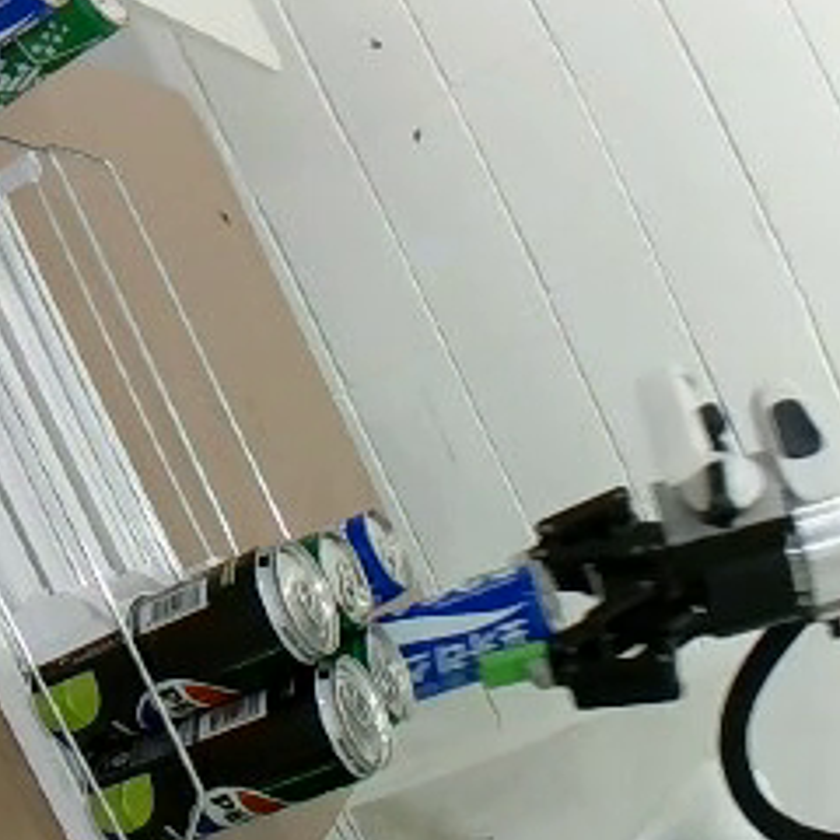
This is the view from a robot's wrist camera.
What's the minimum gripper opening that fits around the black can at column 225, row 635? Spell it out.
five centimetres
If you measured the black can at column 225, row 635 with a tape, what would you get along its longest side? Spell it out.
fourteen centimetres
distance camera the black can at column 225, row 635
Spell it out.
fifty-three centimetres
